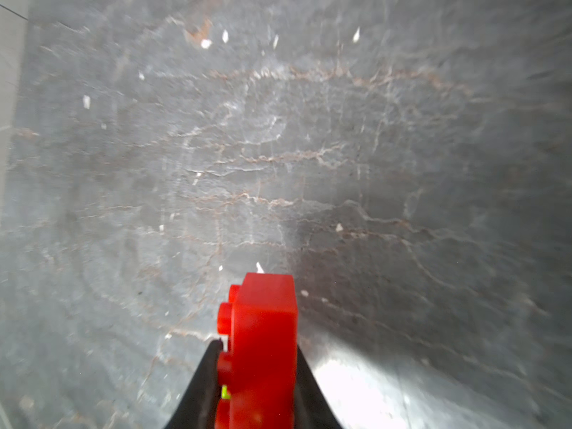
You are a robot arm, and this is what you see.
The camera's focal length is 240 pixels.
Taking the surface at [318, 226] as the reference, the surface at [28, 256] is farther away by eleven centimetres.
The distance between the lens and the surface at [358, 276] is eleven centimetres.
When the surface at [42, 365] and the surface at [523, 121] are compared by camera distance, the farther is the surface at [42, 365].
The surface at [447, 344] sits ten centimetres from the camera.
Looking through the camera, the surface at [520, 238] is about nine centimetres away.
